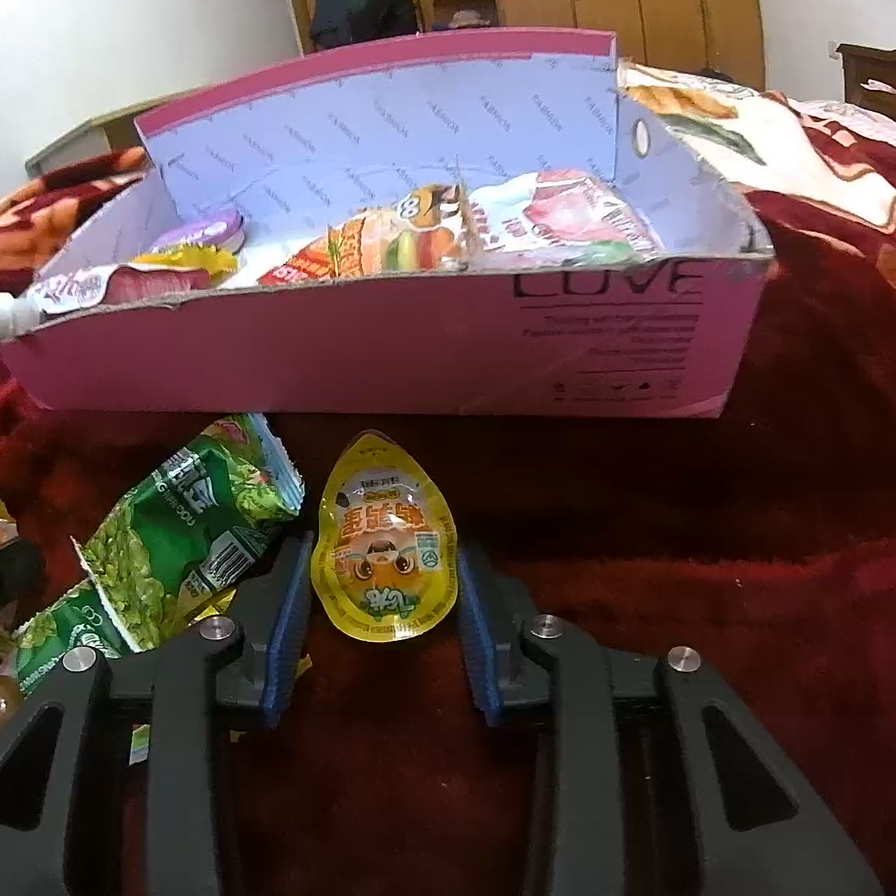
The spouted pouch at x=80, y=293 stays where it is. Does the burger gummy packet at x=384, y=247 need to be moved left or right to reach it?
left
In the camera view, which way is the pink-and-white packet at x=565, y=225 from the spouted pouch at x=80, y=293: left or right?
right
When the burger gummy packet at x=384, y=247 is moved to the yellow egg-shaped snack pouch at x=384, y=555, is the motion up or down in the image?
down
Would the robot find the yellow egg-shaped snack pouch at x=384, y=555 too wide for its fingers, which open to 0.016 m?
Yes.
